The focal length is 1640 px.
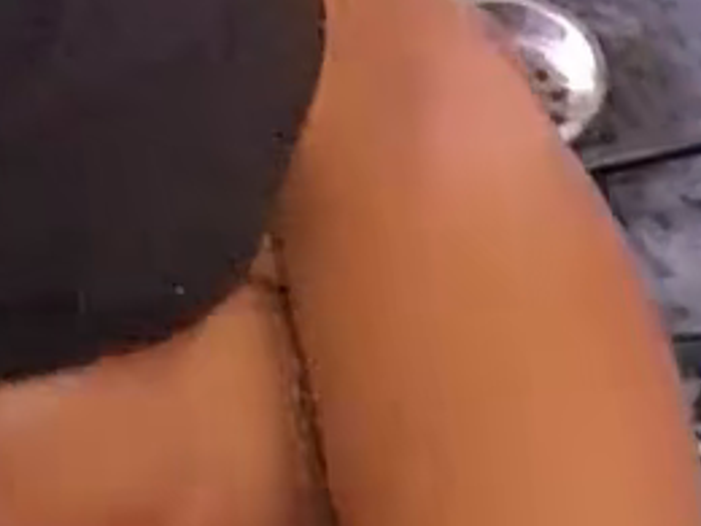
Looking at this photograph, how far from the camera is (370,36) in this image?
32.4cm

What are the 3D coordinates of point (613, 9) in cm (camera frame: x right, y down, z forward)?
(15.6, -15.0, 95.7)

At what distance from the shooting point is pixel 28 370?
0.300 metres

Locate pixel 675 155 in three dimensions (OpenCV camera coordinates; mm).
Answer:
(172, -57, 856)

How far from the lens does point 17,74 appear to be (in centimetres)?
27.3

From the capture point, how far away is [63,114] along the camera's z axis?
278 millimetres

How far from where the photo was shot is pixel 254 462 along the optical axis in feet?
1.072

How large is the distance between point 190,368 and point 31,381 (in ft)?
0.091

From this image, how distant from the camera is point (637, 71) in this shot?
3.044ft

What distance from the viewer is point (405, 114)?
1.049 ft

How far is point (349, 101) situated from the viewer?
317 millimetres

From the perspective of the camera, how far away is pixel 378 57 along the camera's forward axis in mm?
322

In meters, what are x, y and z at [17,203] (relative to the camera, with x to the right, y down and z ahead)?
(-0.057, -0.010, 0.287)
